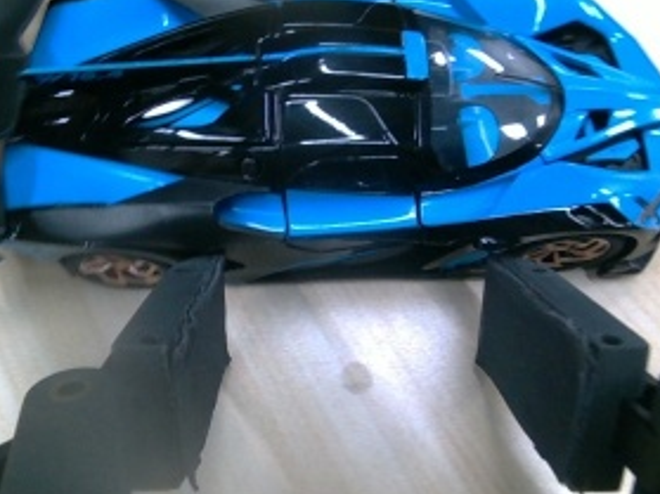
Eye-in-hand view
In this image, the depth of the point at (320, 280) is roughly eleven centimetres.
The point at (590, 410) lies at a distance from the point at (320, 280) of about six centimetres.
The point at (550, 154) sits nine centimetres from the camera.
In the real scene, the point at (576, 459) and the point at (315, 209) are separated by five centimetres, point to point.
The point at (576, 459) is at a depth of seven centimetres.
